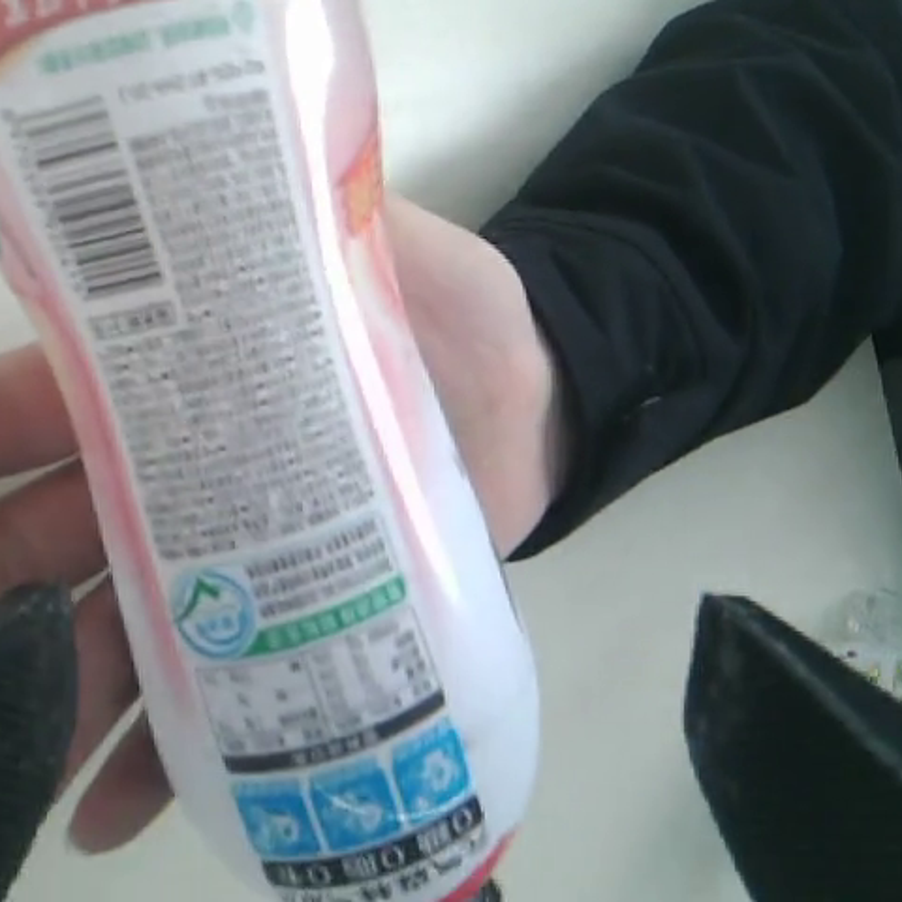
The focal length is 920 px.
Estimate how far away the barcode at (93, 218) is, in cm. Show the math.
Physical size ≈ 2.0 cm
Edges: (56, 108), (119, 293)
Size in pixels = √((119 − 56)² + (293 − 108)²) = 195 px
Distance = focal length × physical size / size in pixels = 920 × 2.0 / 195 = 9.4 cm
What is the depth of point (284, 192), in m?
0.102
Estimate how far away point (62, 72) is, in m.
0.094
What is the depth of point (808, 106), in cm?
29.0
